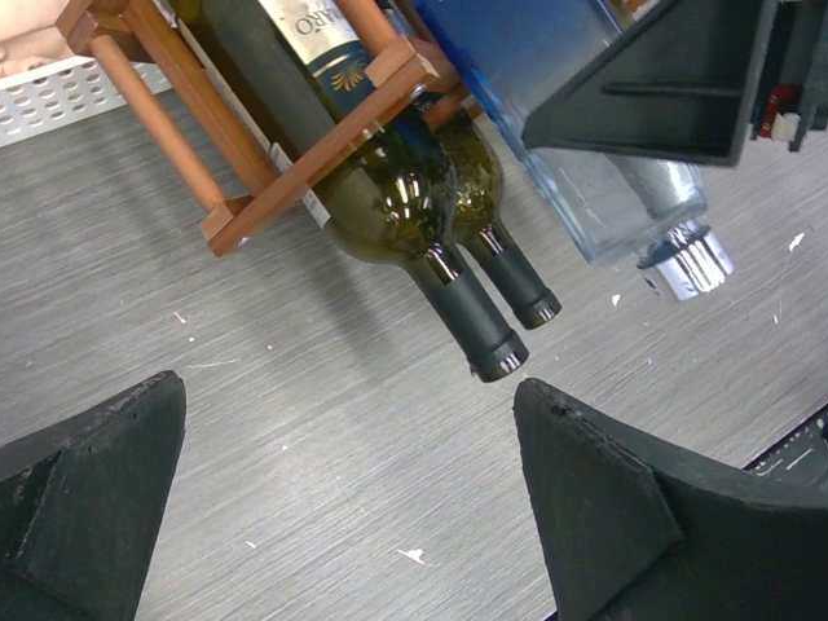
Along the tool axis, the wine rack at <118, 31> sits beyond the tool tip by 7.2 inches.
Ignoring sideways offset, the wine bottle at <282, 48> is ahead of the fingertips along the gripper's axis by 6.9 inches.
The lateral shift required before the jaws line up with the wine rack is 4.2 inches to the left.
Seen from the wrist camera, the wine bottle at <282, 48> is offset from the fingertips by 1.2 inches to the left.
